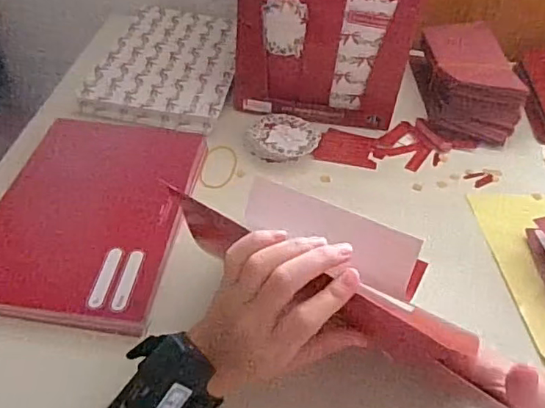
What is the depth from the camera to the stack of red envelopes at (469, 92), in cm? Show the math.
Opposite edges: (478, 22), (478, 143)
True size across the line of sight ~ 16.5 cm
Apparent size = 143 - 22 = 121 px
Focal length ~ 550 px
Depth = focal length * true size / apparent size = 550 * 16.5 / 121 = 75.0 cm
